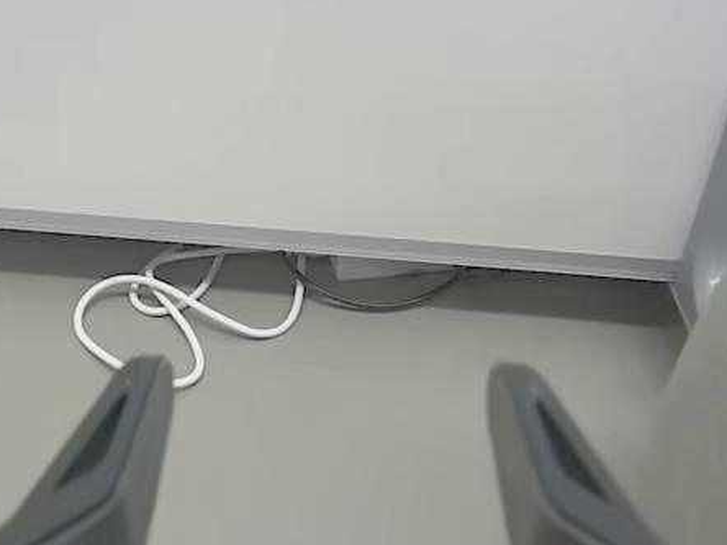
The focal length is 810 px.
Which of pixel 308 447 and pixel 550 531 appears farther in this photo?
pixel 308 447

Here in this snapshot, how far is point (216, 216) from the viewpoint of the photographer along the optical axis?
2.165 ft

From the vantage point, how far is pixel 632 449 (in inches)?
23.00

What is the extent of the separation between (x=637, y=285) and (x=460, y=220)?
21.4 centimetres

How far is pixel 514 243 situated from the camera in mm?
647

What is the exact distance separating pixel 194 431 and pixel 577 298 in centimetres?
36.2

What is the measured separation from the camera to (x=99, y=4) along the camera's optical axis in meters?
0.568

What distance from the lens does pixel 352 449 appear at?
574 mm

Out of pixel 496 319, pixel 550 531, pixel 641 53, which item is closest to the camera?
pixel 550 531

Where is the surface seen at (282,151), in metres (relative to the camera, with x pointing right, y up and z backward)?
(-0.064, 0.091, -0.621)

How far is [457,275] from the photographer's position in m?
0.738

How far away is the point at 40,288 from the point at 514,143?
433mm

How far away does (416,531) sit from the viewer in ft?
1.699

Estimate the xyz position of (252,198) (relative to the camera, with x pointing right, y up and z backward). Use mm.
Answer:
(-90, 58, -647)

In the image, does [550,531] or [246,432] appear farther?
[246,432]

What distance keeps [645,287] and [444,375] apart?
0.766 ft

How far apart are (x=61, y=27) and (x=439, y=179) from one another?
11.65 inches

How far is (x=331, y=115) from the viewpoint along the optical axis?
23.58 inches

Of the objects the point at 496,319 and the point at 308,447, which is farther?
the point at 496,319

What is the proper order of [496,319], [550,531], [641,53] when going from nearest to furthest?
[550,531], [641,53], [496,319]

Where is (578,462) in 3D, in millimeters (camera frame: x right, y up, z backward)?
(23, -21, -87)

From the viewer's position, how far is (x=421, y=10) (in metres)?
0.550

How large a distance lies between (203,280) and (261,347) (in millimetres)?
101
